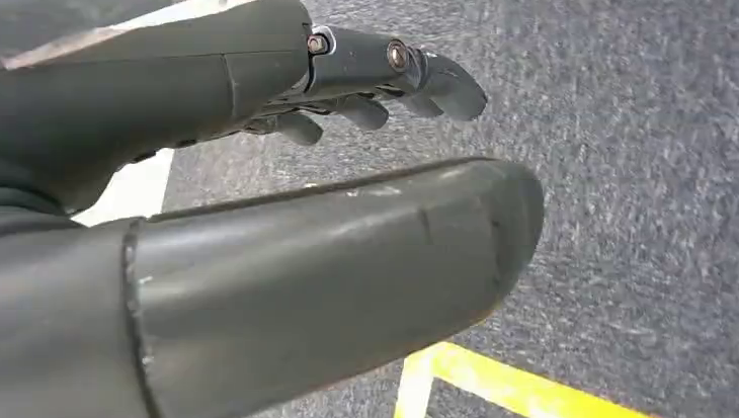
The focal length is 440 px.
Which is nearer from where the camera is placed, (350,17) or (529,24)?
(529,24)

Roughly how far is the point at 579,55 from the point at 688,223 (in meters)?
0.237

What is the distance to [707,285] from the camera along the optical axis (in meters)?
0.423

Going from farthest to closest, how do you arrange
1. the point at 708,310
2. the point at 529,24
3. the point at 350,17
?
the point at 350,17, the point at 529,24, the point at 708,310

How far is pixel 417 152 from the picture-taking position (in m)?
0.687

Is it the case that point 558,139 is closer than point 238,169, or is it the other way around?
point 558,139

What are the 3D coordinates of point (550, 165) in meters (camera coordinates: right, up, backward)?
(0.226, 0.055, -0.542)

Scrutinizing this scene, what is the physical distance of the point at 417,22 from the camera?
0.716m

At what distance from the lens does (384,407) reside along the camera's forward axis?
658mm

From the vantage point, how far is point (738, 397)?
1.303ft

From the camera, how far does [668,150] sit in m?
0.460

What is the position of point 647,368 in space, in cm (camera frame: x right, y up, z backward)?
(29.1, -16.8, -44.5)

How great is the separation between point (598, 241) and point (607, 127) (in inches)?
5.30

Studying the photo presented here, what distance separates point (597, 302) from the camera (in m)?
0.484

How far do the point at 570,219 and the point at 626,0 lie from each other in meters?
0.266

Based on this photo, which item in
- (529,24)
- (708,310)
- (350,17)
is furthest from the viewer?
(350,17)

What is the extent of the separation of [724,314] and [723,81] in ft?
0.771

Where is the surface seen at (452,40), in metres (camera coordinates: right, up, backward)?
(0.127, 0.259, -0.670)

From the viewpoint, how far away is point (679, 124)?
45.7 cm

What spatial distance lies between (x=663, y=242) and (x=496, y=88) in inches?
11.36

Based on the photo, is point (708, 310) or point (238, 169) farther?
point (238, 169)

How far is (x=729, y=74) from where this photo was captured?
0.436 metres

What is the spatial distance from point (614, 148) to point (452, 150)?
219 millimetres
